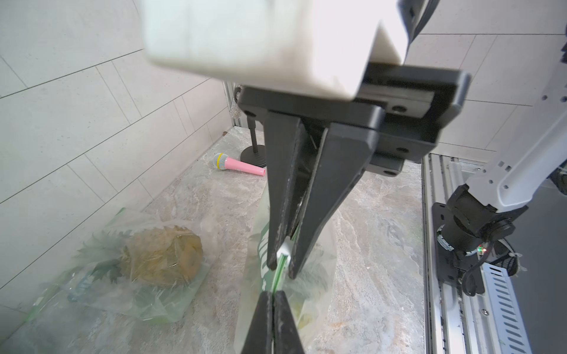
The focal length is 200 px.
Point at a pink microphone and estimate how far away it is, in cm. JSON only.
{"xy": [223, 161], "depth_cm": 63.5}
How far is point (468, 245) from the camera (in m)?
0.390
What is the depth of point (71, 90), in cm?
38.7
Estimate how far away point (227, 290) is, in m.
0.406
